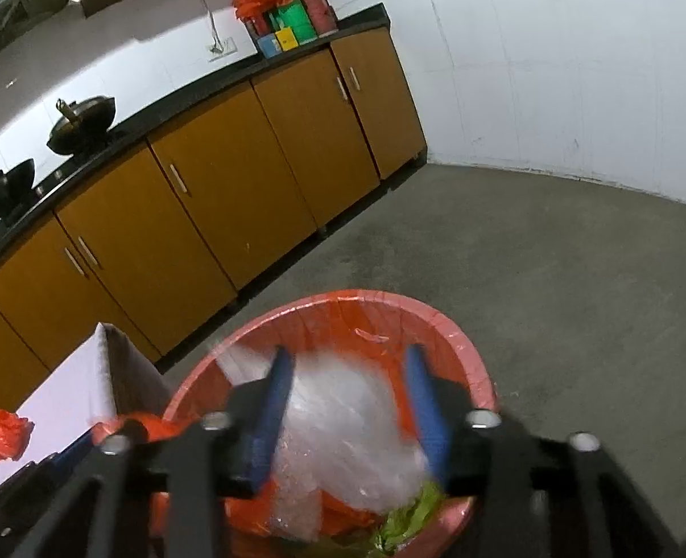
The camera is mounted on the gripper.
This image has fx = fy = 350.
<question>For this photo, is pixel column 397, row 370 or pixel column 234, row 173 closer to the camera? Answer in JSON.</question>
<answer>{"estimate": "pixel column 397, row 370"}</answer>
<question>For this photo, is pixel column 268, row 392 or pixel column 259, row 201 closer to the camera? Answer in JSON.</question>
<answer>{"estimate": "pixel column 268, row 392"}</answer>
<question>For this photo, is pixel column 107, row 311 or pixel column 354, row 343 closer to the camera? Answer in JSON.</question>
<answer>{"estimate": "pixel column 354, row 343"}</answer>
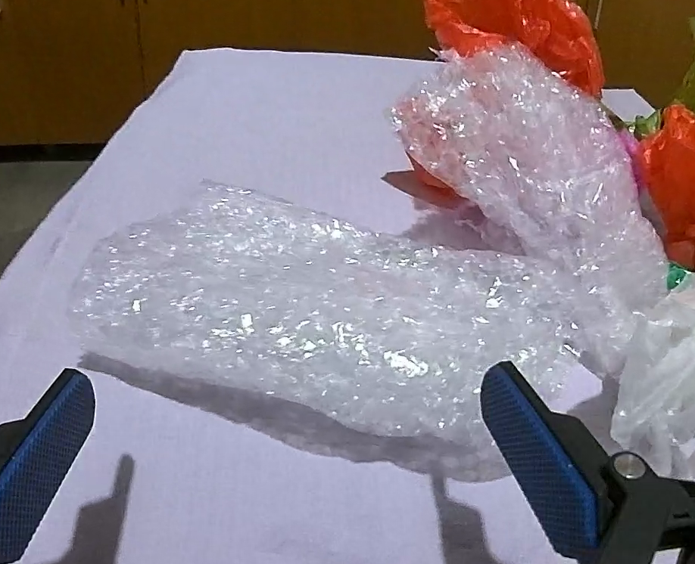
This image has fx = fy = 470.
<question>For this photo, is pixel column 245, row 510 or pixel column 86, row 190 closer to the camera? Answer in JSON.</question>
<answer>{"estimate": "pixel column 245, row 510"}</answer>
<question>For this photo, is pixel column 471, row 80 or pixel column 114, row 482 closer to the camera? Answer in JSON.</question>
<answer>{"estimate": "pixel column 114, row 482"}</answer>
<question>For this photo, is pixel column 316, row 305 or pixel column 66, row 426 closer to the camera? Answer in JSON.</question>
<answer>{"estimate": "pixel column 66, row 426"}</answer>
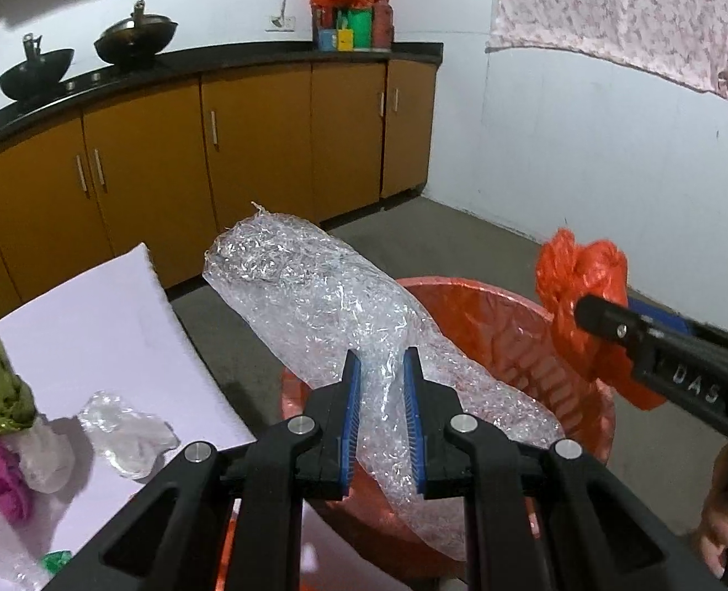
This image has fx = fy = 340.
<question>For this photo, is pixel column 134, row 110 or pixel column 409, row 100 closer to the camera? Answer in JSON.</question>
<answer>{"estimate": "pixel column 134, row 110"}</answer>
<question>For this photo, is pixel column 411, row 60 or pixel column 198, row 138 closer to the camera? Answer in JSON.</question>
<answer>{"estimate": "pixel column 198, row 138"}</answer>
<question>For this photo, is pixel column 412, row 403 or pixel column 356, row 6 closer to the camera? Answer in JSON.</question>
<answer>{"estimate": "pixel column 412, row 403"}</answer>
